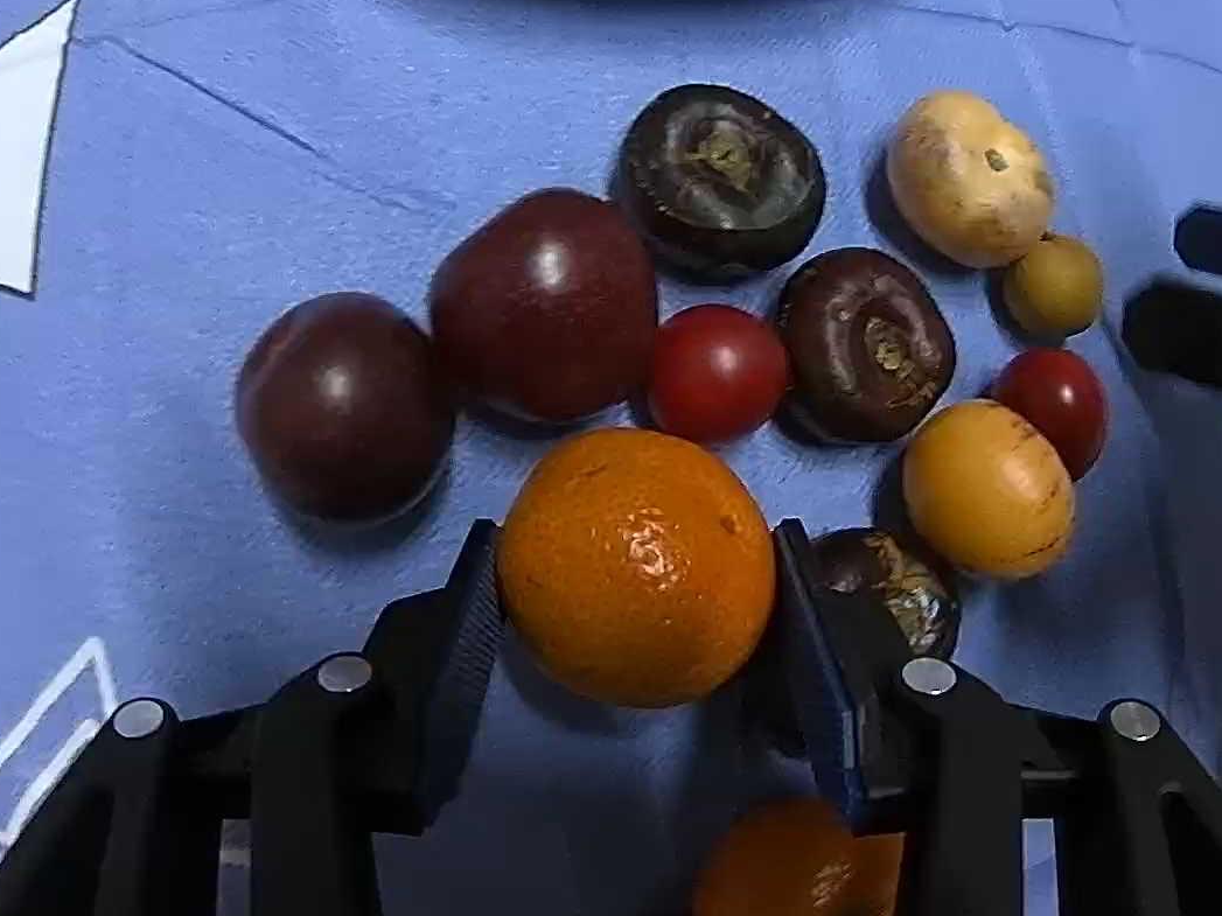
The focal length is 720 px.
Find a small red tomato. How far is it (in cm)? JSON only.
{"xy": [714, 372], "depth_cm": 12.8}
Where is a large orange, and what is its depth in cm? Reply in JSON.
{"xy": [636, 565], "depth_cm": 9.7}
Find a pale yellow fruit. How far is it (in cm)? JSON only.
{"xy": [968, 176], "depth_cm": 14.8}
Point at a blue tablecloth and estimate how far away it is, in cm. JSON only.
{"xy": [285, 54], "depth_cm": 14.4}
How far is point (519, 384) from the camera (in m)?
0.114
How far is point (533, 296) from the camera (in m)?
0.111
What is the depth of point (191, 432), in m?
0.122
